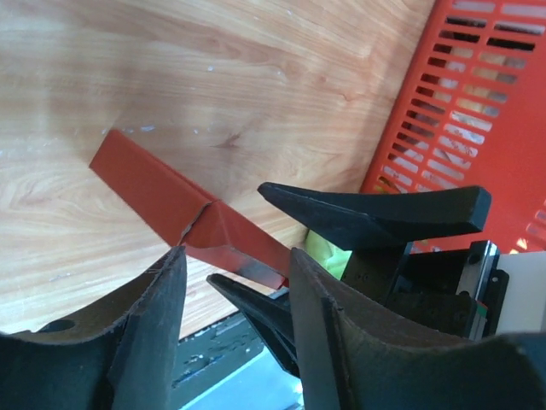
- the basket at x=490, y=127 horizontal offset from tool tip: Right: 26.2cm
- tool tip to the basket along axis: 22.5cm
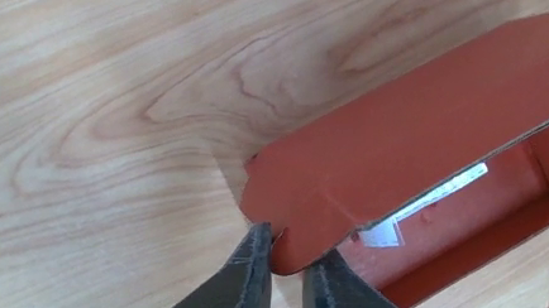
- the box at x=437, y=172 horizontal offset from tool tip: Right: 3.5cm
